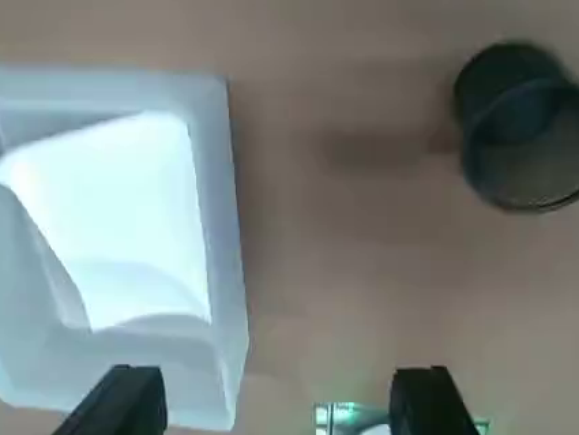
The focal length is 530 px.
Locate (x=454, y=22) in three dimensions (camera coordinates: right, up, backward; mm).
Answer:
(118, 139, -368)

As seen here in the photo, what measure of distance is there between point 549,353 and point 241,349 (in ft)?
1.02

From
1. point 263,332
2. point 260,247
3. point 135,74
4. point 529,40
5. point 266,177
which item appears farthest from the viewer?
point 263,332

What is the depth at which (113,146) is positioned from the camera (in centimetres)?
47.2

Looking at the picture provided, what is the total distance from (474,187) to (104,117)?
0.32m

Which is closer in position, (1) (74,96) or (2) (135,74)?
(1) (74,96)

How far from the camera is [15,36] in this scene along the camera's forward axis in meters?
0.43

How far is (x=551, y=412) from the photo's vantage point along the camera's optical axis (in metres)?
0.56

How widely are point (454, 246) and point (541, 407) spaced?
23.9 cm

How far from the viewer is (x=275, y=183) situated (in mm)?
466

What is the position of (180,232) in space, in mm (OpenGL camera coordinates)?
(-104, -14, -510)

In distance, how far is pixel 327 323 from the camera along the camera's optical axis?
21.49 inches

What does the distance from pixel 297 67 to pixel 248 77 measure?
41mm

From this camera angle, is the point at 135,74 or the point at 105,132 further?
the point at 105,132

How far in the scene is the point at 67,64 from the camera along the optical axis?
44.0 centimetres

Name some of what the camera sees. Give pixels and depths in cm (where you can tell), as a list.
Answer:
- translucent bin (224, 232): 43.2 cm
- black mesh cup (531, 145)

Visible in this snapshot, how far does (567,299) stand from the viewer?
479 millimetres

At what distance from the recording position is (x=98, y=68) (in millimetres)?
437
